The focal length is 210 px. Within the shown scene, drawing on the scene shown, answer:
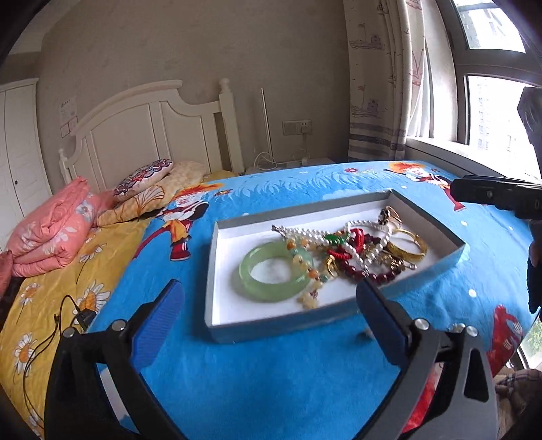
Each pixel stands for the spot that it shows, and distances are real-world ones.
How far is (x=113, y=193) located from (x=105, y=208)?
0.119 metres

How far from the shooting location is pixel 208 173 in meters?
1.215

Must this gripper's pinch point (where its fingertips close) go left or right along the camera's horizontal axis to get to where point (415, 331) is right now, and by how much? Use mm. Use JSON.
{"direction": "right", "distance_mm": 57}

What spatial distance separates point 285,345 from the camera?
15.4cm

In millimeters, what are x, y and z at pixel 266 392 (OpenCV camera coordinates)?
(-3, 126, 118)

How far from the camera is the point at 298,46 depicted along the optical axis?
0.898 meters

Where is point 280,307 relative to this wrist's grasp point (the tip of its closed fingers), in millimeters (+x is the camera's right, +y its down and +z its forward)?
(10, 45, 57)

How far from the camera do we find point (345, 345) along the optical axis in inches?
5.65

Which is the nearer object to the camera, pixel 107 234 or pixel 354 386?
pixel 354 386

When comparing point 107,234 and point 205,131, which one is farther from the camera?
point 205,131

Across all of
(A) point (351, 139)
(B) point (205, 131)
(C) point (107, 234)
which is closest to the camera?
(C) point (107, 234)

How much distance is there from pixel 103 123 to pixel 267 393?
1642 millimetres

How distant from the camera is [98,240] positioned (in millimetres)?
696

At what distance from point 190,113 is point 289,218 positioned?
42.80 inches

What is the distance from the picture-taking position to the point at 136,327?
0.063 meters

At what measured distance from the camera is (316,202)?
30.1 cm

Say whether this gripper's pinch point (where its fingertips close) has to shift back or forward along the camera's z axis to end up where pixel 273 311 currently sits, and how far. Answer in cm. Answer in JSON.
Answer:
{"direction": "forward", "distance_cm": 5.4}

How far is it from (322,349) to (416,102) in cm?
91.0

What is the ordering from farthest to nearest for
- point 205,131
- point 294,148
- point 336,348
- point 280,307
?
point 294,148, point 205,131, point 280,307, point 336,348

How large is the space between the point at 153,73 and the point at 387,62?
130.9 cm

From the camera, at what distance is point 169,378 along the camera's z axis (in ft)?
0.416

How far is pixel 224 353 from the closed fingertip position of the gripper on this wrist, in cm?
8.9

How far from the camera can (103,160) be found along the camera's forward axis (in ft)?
3.604

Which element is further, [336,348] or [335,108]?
[335,108]

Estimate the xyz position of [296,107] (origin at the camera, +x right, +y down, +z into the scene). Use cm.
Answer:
(15.4, -68.0, 109.6)

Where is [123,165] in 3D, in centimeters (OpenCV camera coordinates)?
(-101.1, -39.9, 113.6)

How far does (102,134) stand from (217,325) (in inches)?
62.51
